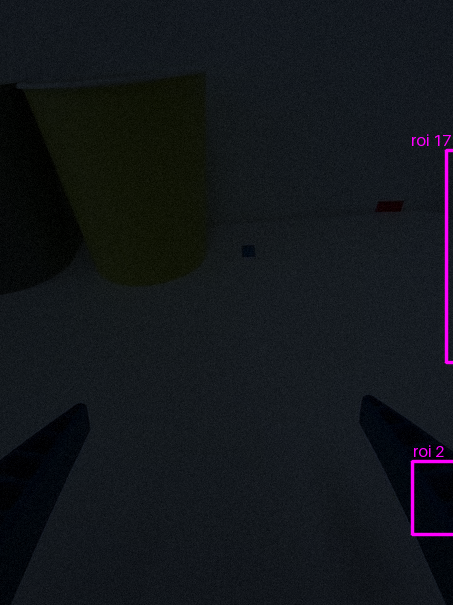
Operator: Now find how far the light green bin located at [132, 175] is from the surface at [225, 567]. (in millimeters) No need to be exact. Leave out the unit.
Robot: 351
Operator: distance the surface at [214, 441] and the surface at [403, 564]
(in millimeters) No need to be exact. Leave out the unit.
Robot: 137
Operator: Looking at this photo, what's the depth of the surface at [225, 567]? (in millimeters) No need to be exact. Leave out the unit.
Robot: 212
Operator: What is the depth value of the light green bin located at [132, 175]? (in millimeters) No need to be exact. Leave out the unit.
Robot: 388
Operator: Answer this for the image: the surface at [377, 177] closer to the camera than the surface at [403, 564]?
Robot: nope
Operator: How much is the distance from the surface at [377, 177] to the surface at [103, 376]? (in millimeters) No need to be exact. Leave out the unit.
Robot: 487
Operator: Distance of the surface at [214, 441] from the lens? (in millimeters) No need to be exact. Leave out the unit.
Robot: 279
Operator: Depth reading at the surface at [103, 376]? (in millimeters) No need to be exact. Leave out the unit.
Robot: 351
